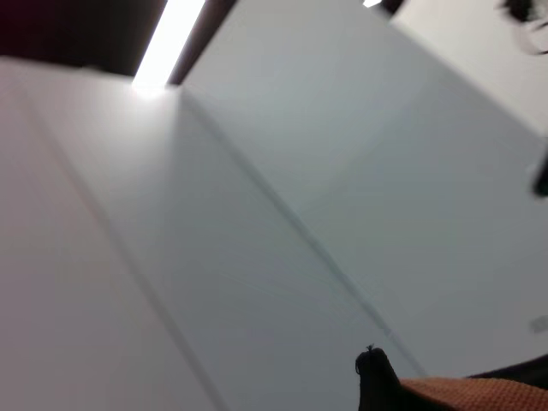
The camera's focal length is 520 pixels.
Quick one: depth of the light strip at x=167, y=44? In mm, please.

around 915 mm

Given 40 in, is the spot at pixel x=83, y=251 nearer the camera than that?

yes

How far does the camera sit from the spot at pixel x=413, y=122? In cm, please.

around 87.1 cm

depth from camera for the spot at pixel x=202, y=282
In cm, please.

around 68.7 cm

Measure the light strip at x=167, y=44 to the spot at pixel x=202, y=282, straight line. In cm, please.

around 45.6 cm

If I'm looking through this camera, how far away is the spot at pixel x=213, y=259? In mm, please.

around 729 mm

